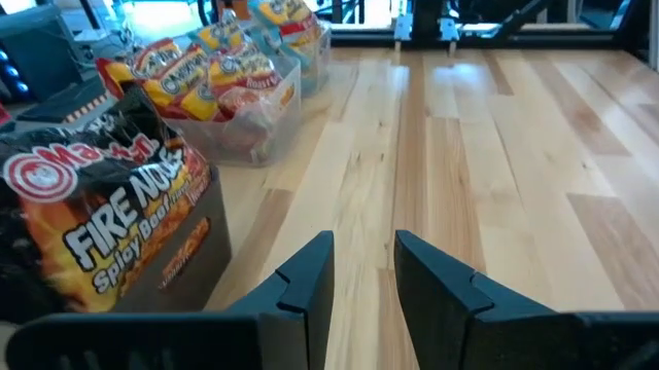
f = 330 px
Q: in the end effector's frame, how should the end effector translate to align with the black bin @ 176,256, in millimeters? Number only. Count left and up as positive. 105, -52
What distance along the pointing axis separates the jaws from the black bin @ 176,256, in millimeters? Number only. 78
